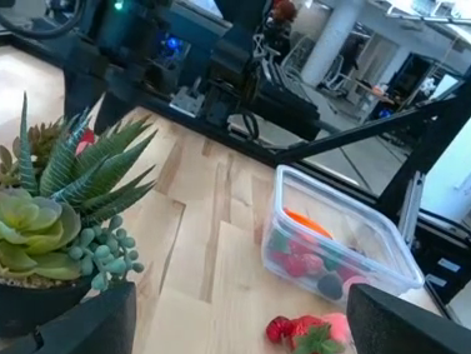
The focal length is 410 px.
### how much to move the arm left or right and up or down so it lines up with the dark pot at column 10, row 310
Left: 4.0 inches, then down: 1.8 inches

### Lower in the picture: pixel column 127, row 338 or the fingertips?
Pixel column 127, row 338

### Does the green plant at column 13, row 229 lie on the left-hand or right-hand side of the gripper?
Left

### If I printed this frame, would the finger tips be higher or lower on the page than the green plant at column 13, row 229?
Lower

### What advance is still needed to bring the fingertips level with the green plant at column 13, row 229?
About 2.9 inches

